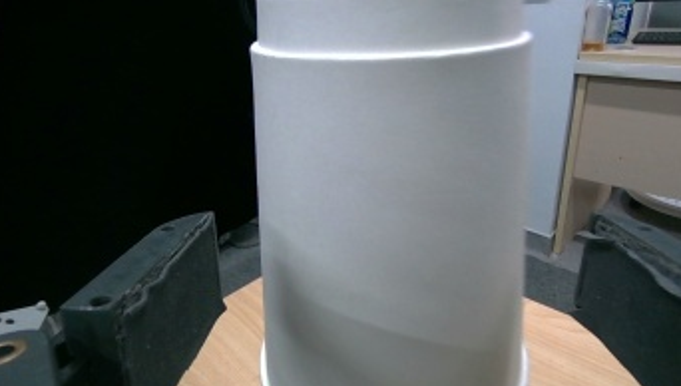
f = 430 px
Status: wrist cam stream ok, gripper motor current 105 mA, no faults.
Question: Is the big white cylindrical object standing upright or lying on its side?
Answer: It is standing upright.

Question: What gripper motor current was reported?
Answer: 105 mA

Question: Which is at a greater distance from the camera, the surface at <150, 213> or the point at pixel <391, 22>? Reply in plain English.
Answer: The surface at <150, 213> is further.

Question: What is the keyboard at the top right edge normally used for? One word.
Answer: Typing

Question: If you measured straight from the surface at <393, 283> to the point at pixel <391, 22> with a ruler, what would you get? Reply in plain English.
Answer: They're about 54 millimeters apart.

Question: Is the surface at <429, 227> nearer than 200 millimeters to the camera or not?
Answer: yes

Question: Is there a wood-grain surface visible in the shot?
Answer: Yes, a light wood-grain surface is visible.

